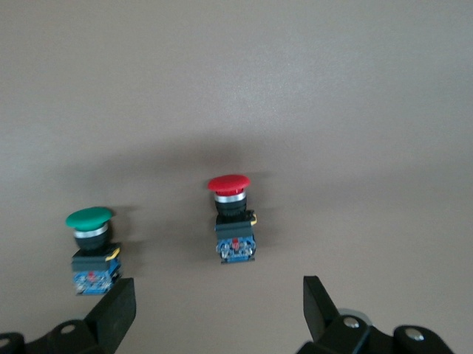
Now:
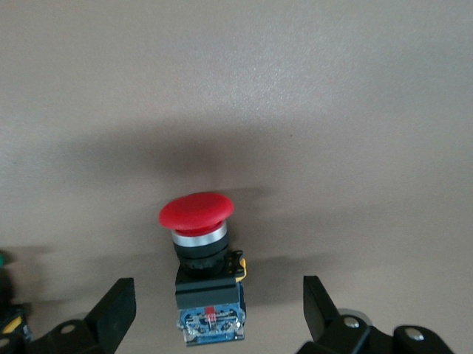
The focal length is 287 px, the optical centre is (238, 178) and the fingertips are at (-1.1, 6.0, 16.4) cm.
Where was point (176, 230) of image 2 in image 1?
[216, 192]
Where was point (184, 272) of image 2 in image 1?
[220, 217]
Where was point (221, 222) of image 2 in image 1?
[242, 189]
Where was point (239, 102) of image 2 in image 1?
[253, 121]
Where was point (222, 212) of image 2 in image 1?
[244, 183]
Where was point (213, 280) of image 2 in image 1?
[237, 222]
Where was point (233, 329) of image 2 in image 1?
[248, 253]
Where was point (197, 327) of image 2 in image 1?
[227, 252]
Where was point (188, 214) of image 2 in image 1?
[224, 184]
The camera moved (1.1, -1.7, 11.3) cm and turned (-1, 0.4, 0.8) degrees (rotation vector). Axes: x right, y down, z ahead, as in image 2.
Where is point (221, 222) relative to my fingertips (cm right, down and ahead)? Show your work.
Match in image 1: (242, 189)
Lens distortion: small
Without the rotation = (242, 189) rotated by (1, -0.4, -0.8) degrees = (240, 184)
Parallax in y = 184 - 222 = -38 px
Pixels from centre = 184 - 178 = 6 px
Depth = (focal length * move down - pixels from centre * move ahead) / parallax = (287 * (-1.7) - 6 * 11.3) / (-38) = (-487.9 - 67.8) / (-38) = -555.7 / (-38) = 14.6 cm
Right of the camera = (x - centre x) * depth / focal length = (221 - 238) * 14.6 / 287 = -0.9 cm
Down from the camera = (y - centre y) * depth / focal length = (222 - 178) * 14.6 / 287 = 2.2 cm
Offset = (right, down, depth) - fingertips = (-0.9, 2.2, 14.6) - (-1.1, 6.0, 16.4) = (0.2, -3.8, -1.8) cm
Between the fingers? no
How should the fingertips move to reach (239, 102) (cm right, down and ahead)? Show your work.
Match in image 1: (253, 121)
Lens distortion: small
Without the rotation = (253, 121) rotated by (1, -0.4, -0.8) degrees = (250, 116)
Parallax in y = 116 - 102 = 14 px
Pixels from centre = 116 - 178 = -62 px
Depth = (focal length * move down - pixels from centre * move ahead) / parallax = (287 * (-1.7) - (-62) * 11.3) / 14 = (-487.9 - (-700.6)) / 14 = 212.7 / 14 = 15.2 cm
Right of the camera = (x - centre x) * depth / focal length = (239 - 238) * 15.2 / 287 = 0.1 cm
Down from the camera = (y - centre y) * depth / focal length = (102 - 178) * 15.2 / 287 = -4.0 cm
Offset = (right, down, depth) - fingertips = (0.1, -4.0, 15.2) - (-1.1, 6.0, 16.4) = (1.2, -10.0, -1.2) cm
Between the fingers? no
